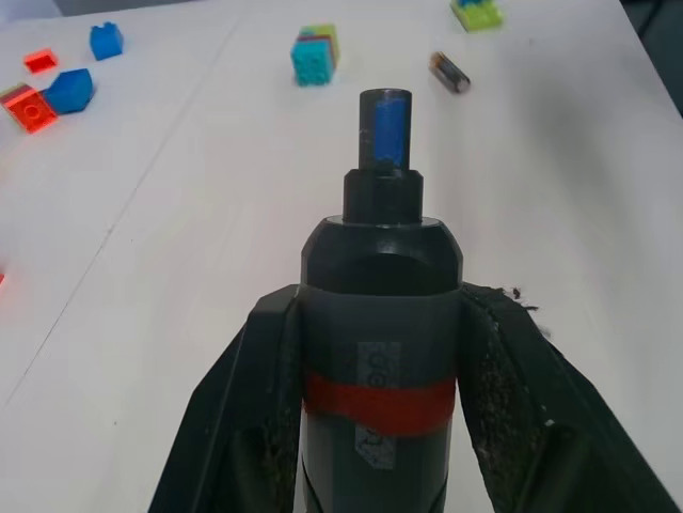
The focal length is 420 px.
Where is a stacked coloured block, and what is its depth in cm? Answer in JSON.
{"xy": [315, 55], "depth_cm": 35.7}
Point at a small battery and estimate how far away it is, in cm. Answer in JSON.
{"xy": [449, 73], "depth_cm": 34.3}
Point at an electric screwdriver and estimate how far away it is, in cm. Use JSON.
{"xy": [382, 321], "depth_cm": 7.6}
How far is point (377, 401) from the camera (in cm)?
7.9
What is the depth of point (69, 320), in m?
0.258
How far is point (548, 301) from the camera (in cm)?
21.7
